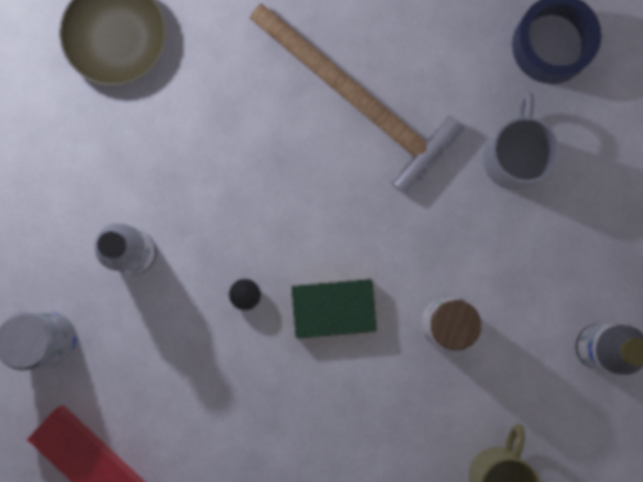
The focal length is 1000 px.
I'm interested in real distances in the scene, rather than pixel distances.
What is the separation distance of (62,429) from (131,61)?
0.462m

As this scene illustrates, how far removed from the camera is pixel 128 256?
112.7cm

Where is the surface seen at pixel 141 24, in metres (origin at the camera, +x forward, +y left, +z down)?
(1.259, 0.226, -0.272)

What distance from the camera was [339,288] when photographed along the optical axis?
3.984 ft

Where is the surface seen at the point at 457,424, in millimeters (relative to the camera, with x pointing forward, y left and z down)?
(1229, -169, 228)

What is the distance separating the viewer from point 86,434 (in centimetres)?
119.8

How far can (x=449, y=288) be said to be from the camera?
1240mm

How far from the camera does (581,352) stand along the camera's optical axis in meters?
1.206

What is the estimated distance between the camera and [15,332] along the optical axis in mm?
1115

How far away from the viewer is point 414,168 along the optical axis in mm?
1224

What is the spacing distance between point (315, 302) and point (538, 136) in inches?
13.46

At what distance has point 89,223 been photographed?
124.6 cm
